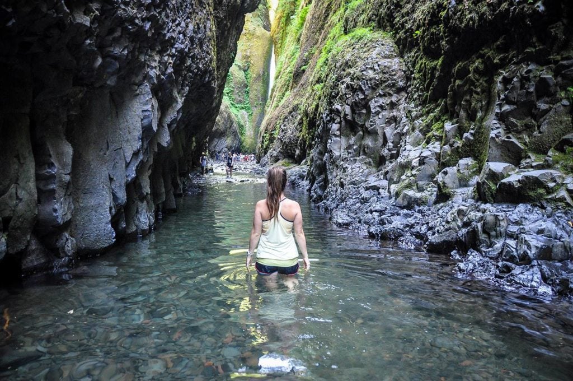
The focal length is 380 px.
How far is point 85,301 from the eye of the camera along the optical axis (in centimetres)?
514

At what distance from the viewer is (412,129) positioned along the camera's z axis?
12.6 meters

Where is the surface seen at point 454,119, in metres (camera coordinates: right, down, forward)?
(4.56, -1.92, 10.41)

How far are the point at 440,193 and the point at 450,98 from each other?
10.1ft

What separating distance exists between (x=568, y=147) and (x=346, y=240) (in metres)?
4.99

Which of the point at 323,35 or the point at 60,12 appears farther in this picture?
the point at 323,35

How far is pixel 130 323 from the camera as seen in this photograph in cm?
446

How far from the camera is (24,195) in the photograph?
5.54 m

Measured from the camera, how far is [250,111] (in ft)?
237

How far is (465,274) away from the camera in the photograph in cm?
639

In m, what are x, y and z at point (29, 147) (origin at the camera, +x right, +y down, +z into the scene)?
(-3.80, -0.63, 5.66)

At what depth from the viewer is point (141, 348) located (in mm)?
3834

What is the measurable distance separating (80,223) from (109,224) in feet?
1.87

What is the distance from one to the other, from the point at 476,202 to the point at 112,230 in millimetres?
7502

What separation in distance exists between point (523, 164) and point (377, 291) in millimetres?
4052

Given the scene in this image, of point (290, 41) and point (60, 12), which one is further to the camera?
point (290, 41)

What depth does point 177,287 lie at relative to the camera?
5816 millimetres

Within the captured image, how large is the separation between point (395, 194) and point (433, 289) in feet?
18.7

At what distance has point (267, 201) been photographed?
16.6 ft

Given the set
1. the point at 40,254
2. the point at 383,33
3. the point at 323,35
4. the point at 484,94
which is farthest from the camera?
the point at 323,35

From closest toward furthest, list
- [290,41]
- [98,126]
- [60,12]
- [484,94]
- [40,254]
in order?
[60,12], [40,254], [98,126], [484,94], [290,41]

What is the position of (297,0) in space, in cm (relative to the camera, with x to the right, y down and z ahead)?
(139, -2305, 4650)

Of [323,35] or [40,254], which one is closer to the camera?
[40,254]
